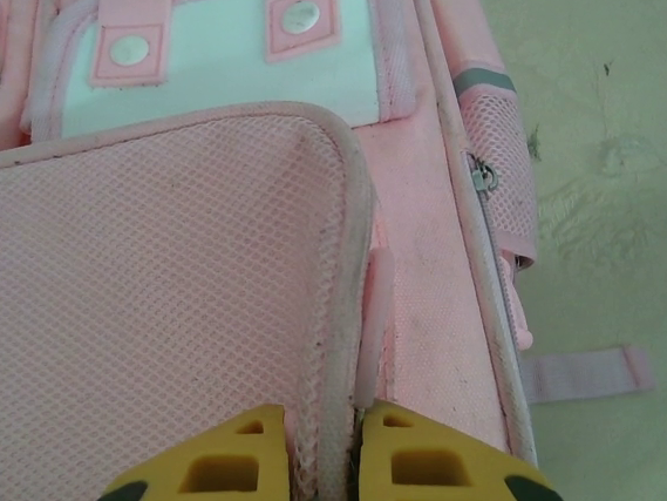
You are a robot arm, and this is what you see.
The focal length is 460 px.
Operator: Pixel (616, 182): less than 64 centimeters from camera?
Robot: yep
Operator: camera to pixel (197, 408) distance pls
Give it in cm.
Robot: 12 centimeters
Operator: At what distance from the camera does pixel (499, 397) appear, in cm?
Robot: 14 centimeters
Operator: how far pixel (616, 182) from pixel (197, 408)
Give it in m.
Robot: 0.31 meters
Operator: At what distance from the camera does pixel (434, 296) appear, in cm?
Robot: 15 centimeters
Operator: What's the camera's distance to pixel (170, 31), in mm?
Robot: 180 millimeters
